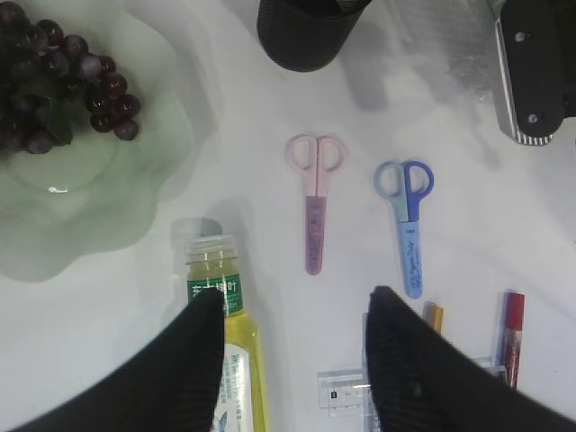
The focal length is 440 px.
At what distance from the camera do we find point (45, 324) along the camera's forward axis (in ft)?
1.156

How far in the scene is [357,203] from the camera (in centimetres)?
39.7

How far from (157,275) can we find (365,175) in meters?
0.200

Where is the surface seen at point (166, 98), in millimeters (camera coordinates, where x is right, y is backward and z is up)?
(-93, -339, 79)

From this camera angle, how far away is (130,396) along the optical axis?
0.070 meters

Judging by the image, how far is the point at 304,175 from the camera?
39.1 cm

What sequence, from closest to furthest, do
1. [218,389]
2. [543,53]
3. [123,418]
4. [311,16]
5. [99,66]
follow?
1. [123,418]
2. [218,389]
3. [543,53]
4. [311,16]
5. [99,66]

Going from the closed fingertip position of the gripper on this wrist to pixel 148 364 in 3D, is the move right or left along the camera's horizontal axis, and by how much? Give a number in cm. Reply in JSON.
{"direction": "left", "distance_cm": 2.8}

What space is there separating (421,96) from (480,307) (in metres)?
0.200

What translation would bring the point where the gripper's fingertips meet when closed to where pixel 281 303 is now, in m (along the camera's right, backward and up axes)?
(-0.008, -0.260, -0.056)

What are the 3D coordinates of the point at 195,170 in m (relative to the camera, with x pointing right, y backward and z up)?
(-0.079, -0.379, 0.027)

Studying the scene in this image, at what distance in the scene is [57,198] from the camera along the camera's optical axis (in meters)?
0.359

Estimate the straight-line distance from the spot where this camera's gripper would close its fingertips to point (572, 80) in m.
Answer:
0.218

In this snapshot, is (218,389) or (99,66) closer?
(218,389)

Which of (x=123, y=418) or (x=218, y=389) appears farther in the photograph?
(x=218, y=389)

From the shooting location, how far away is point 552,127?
24.8cm

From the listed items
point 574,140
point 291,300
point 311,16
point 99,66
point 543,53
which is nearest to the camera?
point 543,53

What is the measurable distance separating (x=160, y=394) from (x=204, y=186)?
1.034ft

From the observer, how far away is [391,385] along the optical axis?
0.098 m

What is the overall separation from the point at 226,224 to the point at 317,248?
81mm

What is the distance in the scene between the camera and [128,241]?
31.6cm

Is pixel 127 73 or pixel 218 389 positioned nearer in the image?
pixel 218 389

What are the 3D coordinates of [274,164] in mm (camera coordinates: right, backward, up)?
(-12, -389, 33)

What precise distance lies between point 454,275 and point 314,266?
0.131m

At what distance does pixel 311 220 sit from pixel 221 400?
158 mm

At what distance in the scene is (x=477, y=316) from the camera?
40.5cm

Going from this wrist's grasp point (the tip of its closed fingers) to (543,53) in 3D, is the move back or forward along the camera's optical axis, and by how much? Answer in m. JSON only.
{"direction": "forward", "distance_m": 0.121}
